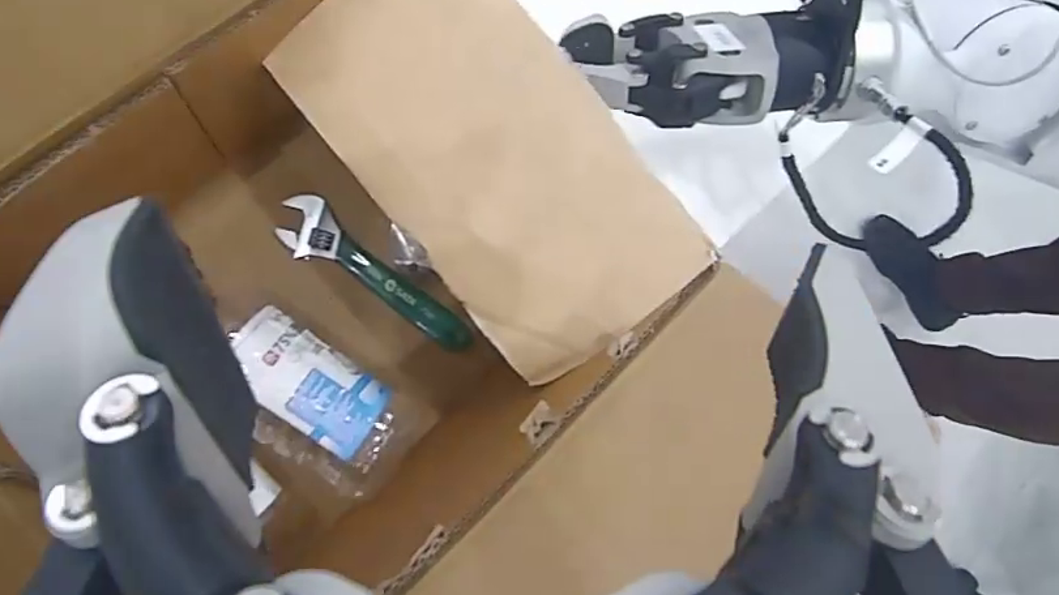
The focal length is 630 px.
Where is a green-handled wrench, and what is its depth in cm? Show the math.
Pixel: (319, 235)
Edge pixels: (302, 222), (448, 349)
Apparent span = sqrt((448 - 302)**2 + (349 - 222)**2) = 194 px
Real span ~ 13.1 cm
Distance from the camera = focal length * real span / apparent span = 630 * 13.1 / 194 = 42.5 cm
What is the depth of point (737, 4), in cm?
53.9
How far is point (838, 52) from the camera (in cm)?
32.7
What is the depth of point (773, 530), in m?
0.071
